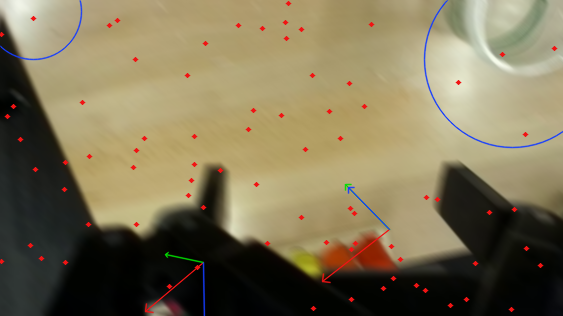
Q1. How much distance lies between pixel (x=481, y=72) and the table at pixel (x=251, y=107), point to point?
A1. I'd say 254 millimetres.

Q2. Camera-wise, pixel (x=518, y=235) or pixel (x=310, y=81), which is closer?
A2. Pixel (x=518, y=235) is nearer.

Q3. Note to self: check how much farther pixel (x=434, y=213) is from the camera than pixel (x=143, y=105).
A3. Depth difference is 84 millimetres.

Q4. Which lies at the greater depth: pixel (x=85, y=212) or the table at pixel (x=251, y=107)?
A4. Pixel (x=85, y=212).

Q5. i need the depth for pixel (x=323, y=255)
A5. Its depth is about 482 millimetres.

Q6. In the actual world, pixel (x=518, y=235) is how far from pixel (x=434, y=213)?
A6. It comes to 426 millimetres.

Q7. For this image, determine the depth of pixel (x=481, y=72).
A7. Maybe 432 millimetres.

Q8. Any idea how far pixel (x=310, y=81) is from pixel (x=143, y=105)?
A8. I get 181 millimetres.

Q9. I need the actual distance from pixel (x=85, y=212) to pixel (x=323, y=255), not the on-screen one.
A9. 1245 millimetres or so.

